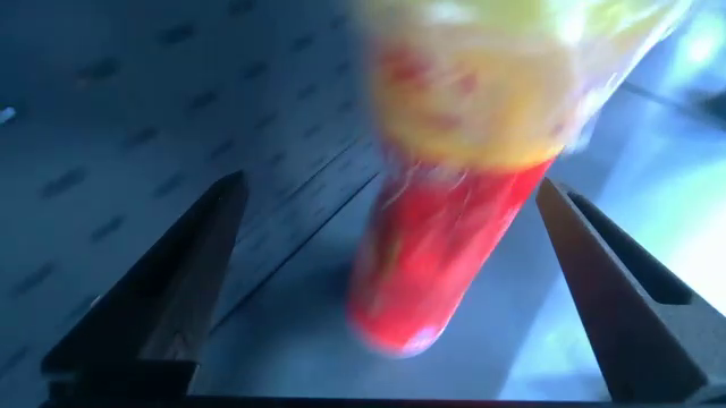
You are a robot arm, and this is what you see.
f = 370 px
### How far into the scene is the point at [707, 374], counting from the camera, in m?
0.064 m.

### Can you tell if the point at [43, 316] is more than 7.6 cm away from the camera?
yep

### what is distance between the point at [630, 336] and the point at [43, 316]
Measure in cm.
approx 17.5 cm

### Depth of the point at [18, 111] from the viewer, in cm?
About 8.8 cm.

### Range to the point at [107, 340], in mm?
I'd estimate 68 mm.

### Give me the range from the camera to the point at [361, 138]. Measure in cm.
Approximately 23.5 cm.

